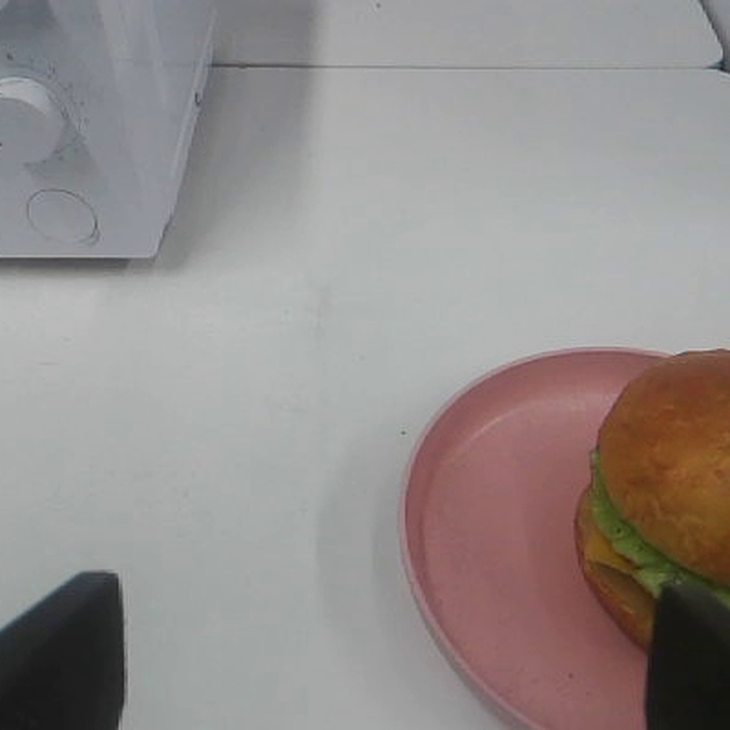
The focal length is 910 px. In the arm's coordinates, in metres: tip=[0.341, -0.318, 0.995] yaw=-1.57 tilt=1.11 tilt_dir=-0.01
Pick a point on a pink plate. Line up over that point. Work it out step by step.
Pink plate: pixel (499, 546)
Going straight down, the gripper lands: below the picture
Gap right in the picture: about 0.054 m
Gap up in the picture: about 0.168 m
Picture right, in the arm's axes = (cos(yaw), sin(yaw)) = (cos(-1.57), sin(-1.57)) = (0.001, -1.000)
Picture up, in the arm's axes = (-sin(yaw), cos(yaw)) = (1.000, 0.001)
Move = gap right * picture right + gap up * picture up = 0.054 * (0.001, -1.000) + 0.168 * (1.000, 0.001) = (0.168, -0.054) m
Target = tip + move = (0.341, -0.318) + (0.168, -0.054) = (0.509, -0.372) m
Length of the move = sqrt(0.168^2 + (-0.054)^2) = 0.176 m
Lined up before the move (within 0.02 m)? 0.176 >= 0.02, so no
